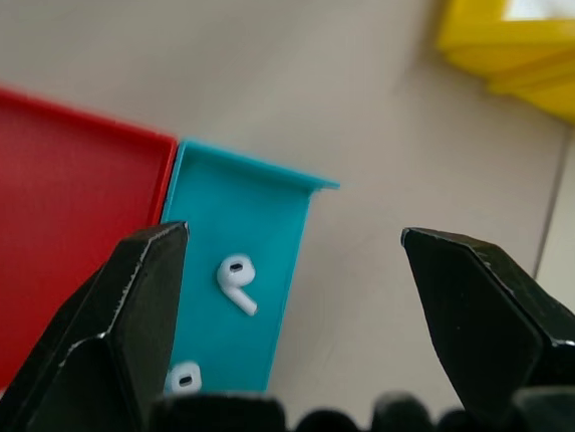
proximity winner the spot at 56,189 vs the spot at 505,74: spot at 56,189
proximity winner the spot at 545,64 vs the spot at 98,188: spot at 98,188
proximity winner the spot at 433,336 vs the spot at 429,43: spot at 433,336
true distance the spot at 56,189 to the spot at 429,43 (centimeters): 19.4
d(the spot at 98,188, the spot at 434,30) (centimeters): 18.6
